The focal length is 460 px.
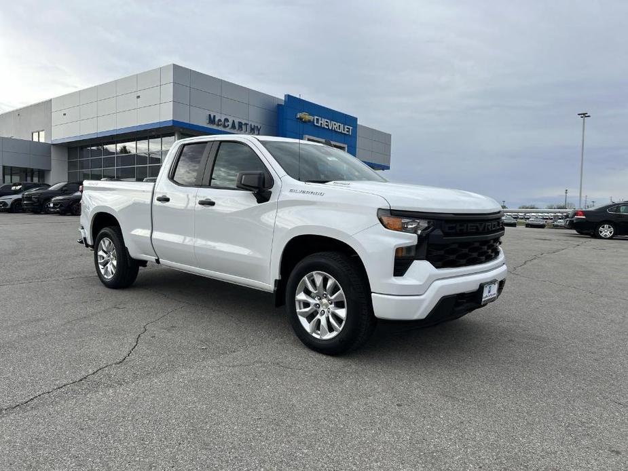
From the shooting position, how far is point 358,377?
3.48 meters

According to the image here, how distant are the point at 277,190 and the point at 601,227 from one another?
17873mm

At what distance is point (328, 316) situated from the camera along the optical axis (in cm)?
384

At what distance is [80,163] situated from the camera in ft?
120

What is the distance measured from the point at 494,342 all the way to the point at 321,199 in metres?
2.19

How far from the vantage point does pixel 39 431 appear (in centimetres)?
261

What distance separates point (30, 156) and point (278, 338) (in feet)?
128

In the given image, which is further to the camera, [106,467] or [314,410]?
[314,410]

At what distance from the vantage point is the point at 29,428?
8.66ft

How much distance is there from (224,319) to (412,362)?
6.82ft

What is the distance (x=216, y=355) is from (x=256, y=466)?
1596 mm

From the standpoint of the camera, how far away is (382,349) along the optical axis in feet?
13.4

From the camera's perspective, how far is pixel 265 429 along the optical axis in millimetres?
2693

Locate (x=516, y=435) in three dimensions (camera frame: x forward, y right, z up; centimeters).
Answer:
(269, 119, -117)

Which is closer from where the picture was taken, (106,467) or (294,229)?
(106,467)

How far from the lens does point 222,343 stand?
414 cm

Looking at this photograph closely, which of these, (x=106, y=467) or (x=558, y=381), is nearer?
(x=106, y=467)

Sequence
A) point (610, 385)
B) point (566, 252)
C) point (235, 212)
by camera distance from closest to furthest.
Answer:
1. point (610, 385)
2. point (235, 212)
3. point (566, 252)

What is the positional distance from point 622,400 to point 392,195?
216 cm

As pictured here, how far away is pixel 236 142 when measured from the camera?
487 centimetres

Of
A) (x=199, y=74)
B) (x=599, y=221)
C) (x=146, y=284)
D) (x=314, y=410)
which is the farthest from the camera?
(x=199, y=74)

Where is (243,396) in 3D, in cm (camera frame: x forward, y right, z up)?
(310, -48, -109)

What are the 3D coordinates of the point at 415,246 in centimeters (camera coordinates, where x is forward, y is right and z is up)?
(349, 77, -9)
